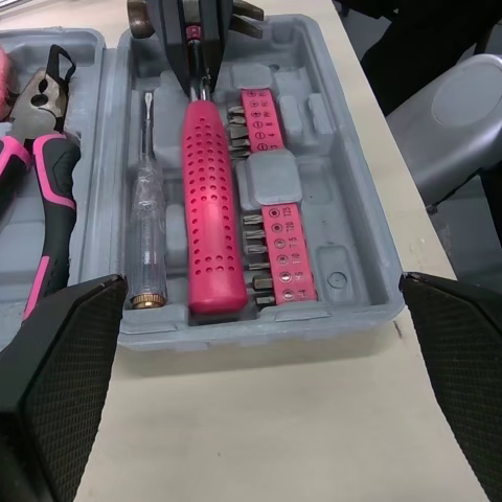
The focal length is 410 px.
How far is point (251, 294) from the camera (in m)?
0.17
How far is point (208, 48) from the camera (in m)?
0.20
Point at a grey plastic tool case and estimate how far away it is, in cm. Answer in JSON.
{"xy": [356, 269], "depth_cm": 17.7}
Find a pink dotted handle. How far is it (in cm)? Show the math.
Location: (214, 267)
Edge pixels: (187, 208), (235, 205)
Span in pixels = √((235 - 187)² + (208 - 205)²) = 48 px
Physical span ≈ 2.1 cm
Distance = focal length × physical span / span in pixels = 410 × 2.1 / 48 = 17.9 cm
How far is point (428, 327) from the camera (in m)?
0.09
